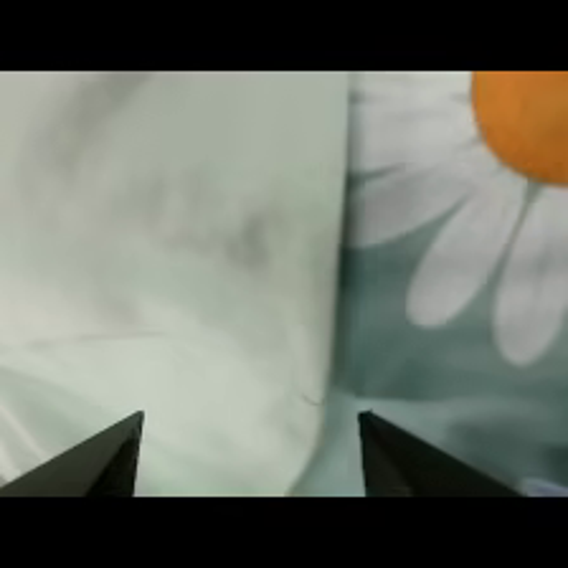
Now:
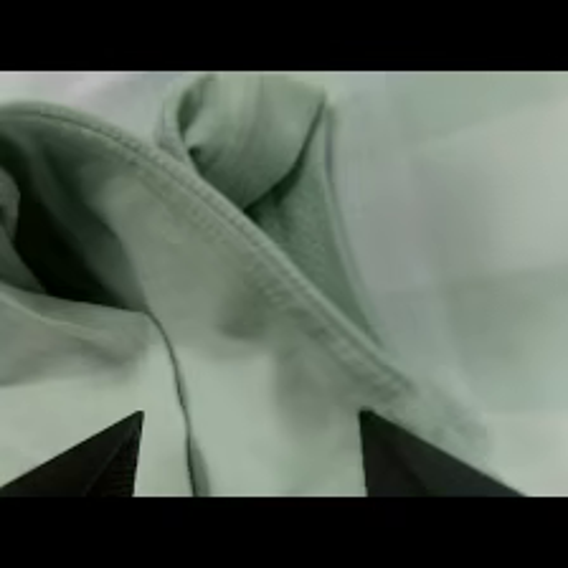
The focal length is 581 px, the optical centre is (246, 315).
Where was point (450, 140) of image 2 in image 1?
out of view
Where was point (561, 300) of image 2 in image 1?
out of view
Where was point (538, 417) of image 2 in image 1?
out of view
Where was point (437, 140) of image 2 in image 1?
out of view
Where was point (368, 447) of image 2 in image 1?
on the gripper
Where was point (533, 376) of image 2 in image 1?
out of view
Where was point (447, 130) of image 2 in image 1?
out of view
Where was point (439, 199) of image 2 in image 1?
out of view
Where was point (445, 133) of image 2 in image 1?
out of view
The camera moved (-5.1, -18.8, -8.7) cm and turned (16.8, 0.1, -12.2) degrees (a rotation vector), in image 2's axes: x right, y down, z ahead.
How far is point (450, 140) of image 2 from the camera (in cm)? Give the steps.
Match in image 1: out of view, so can't triangulate
Depth ≈ 16.2 cm
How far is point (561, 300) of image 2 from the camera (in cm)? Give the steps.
Match in image 1: out of view, so can't triangulate
Depth ≈ 15.5 cm
